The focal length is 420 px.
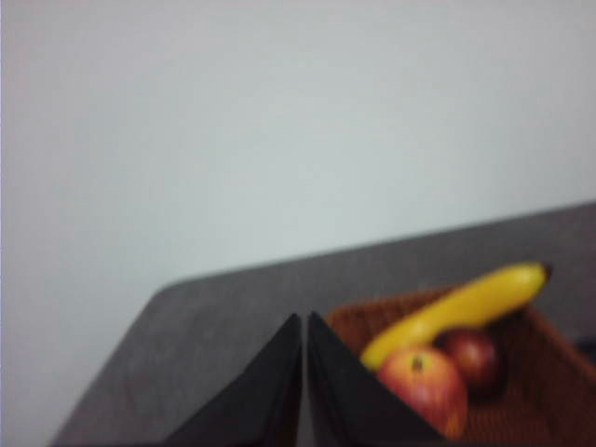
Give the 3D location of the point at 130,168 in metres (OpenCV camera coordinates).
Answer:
(-0.293, -0.095, 0.715)

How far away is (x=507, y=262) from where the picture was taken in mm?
616

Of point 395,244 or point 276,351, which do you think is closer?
point 276,351

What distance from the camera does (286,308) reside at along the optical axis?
61.0 cm

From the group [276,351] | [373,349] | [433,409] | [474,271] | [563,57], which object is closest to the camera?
[276,351]

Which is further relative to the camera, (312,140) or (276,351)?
(312,140)

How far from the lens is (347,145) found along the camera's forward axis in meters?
0.719

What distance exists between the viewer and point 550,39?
27.10 inches

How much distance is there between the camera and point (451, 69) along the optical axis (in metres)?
0.692

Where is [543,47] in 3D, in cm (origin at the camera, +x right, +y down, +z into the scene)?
(38.8, -28.9, 69.1)

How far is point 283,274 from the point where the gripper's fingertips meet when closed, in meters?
0.603

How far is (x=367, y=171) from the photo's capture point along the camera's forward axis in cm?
73.3

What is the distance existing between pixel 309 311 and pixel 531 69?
0.537m

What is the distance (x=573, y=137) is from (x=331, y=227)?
44.7cm

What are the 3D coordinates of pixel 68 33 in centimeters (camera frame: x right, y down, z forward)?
(-36.3, -29.4, 65.2)

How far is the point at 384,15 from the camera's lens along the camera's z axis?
0.665 meters

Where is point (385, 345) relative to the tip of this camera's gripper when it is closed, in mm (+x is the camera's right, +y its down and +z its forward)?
(73, 83, 270)

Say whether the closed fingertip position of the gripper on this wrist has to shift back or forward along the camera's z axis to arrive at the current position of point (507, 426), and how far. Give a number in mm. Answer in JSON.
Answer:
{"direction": "forward", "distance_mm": 213}

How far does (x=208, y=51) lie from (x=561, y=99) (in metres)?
0.589

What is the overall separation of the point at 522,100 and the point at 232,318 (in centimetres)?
59.2

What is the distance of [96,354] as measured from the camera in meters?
0.815

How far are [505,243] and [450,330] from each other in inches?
14.36

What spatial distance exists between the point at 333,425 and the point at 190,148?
68.1 centimetres

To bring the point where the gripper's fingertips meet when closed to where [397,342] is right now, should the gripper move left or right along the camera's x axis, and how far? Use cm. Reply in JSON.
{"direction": "right", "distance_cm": 8.5}

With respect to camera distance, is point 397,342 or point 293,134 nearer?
point 397,342

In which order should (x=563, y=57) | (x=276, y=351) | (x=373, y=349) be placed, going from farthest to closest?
(x=563, y=57), (x=373, y=349), (x=276, y=351)

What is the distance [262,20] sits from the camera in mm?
659
